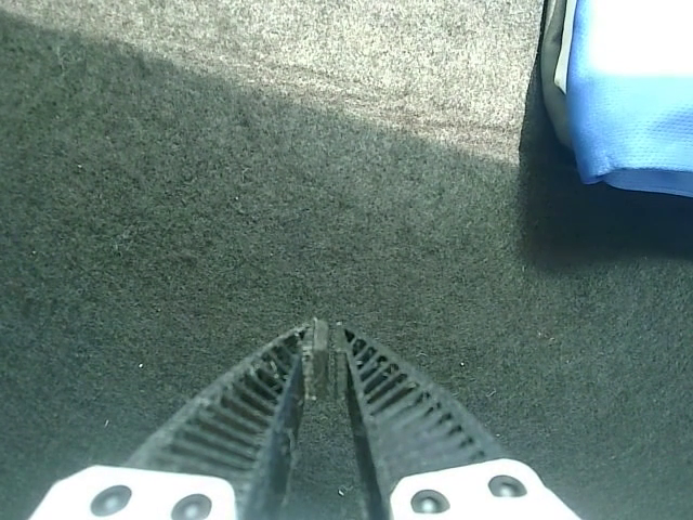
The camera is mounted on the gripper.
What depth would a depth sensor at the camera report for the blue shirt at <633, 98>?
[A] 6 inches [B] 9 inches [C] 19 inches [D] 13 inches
[A]
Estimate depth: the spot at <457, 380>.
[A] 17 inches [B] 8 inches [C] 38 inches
[B]
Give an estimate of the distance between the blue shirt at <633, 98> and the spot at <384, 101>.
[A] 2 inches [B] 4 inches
[B]
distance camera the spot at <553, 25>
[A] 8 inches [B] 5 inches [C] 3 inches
[A]
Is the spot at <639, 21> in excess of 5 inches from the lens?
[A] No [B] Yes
[B]
